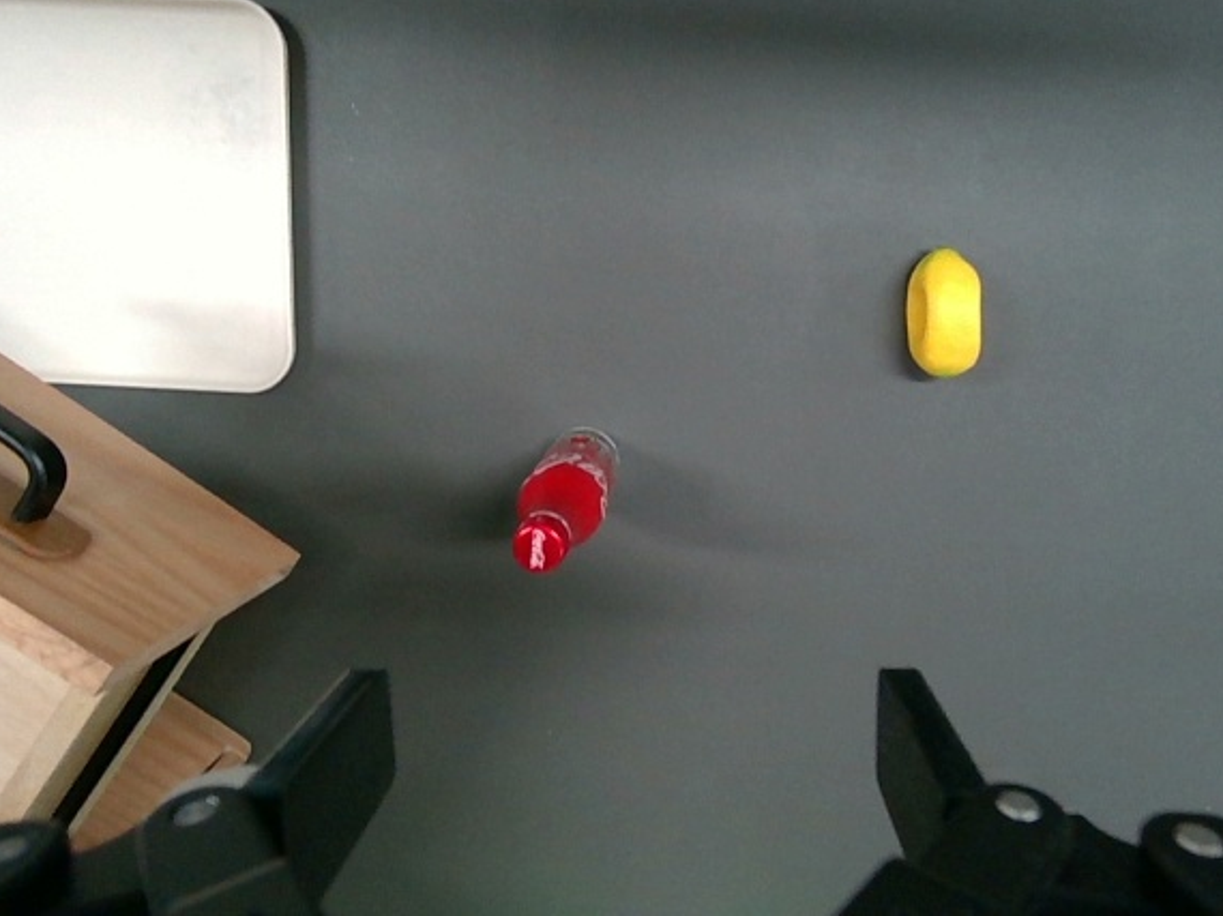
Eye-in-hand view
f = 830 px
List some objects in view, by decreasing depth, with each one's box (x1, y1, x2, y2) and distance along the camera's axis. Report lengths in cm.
1. yellow oval object: [905, 249, 981, 378]; 53.7 cm
2. red soda bottle: [513, 429, 618, 575]; 46.3 cm

